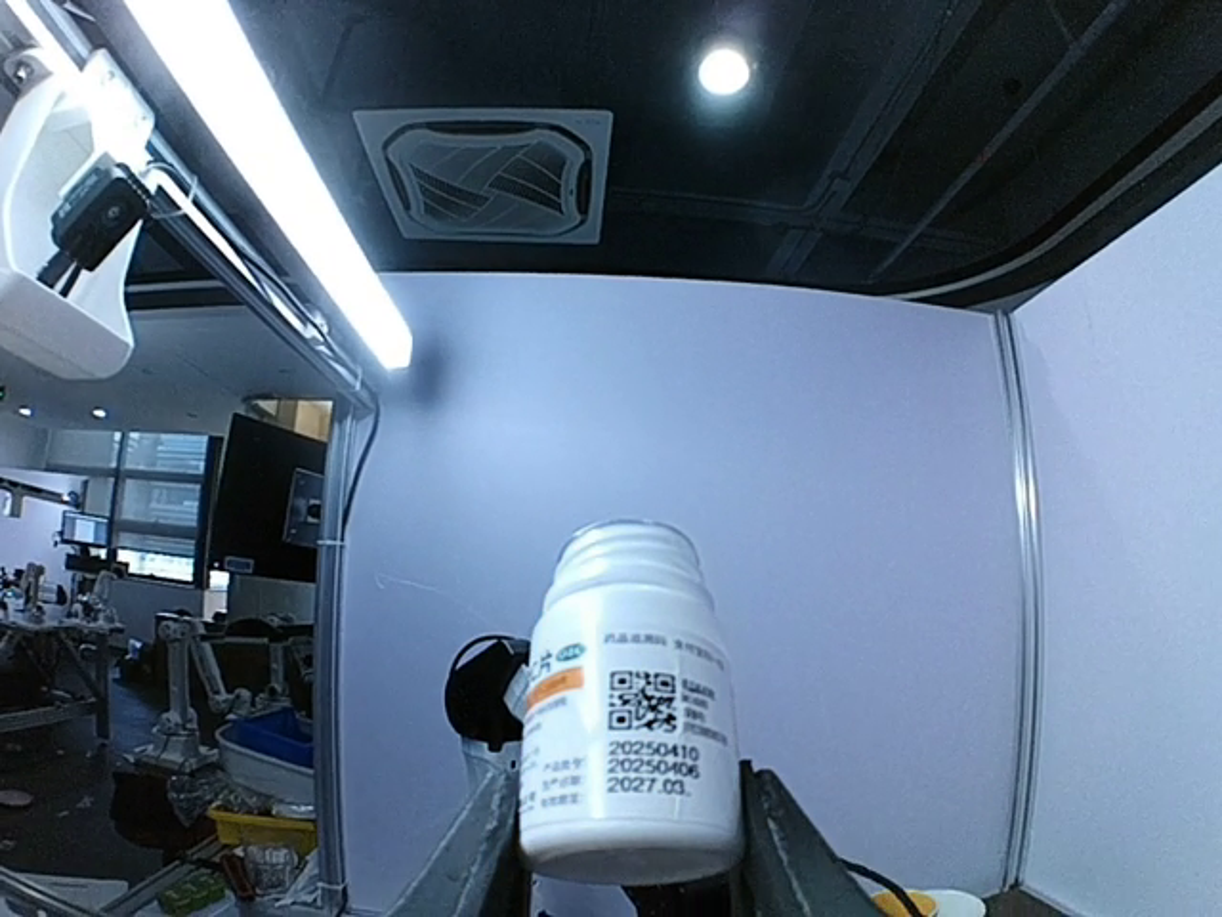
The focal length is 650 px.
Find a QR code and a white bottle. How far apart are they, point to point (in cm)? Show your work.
QR code: at (642, 696), depth ~ 8.2 cm
White bottle: at (631, 744), depth ~ 7.7 cm
Gap in the image plane ~ 0.5 cm
Depth gap = 8.2 - 7.7 = 0.5 cm
Total distance = sqrt(gap in the image plane**2 + depth gap**2) = sqrt(0.5**2 + 0.5**2) = 0.7 cm
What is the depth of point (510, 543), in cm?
82.0
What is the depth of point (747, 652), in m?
0.817
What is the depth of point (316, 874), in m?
0.727
